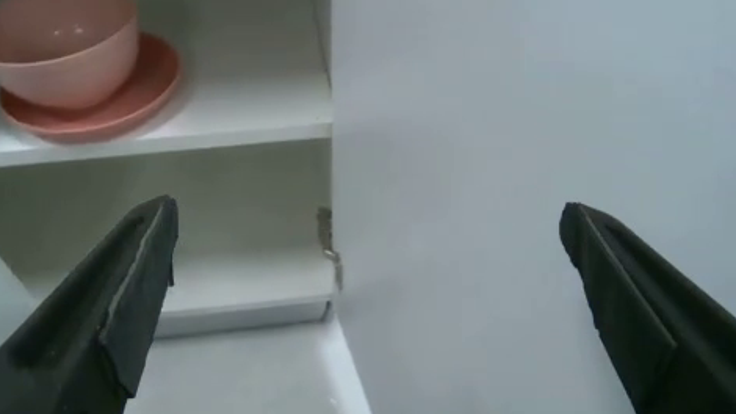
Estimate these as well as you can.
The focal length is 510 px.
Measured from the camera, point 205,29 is 57.5 cm away.
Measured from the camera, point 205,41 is 56.0 cm away.
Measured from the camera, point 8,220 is 73.2 cm away.
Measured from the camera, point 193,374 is 73.0 cm away.
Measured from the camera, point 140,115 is 45.9 cm away.
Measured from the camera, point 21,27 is 47.0 cm away.
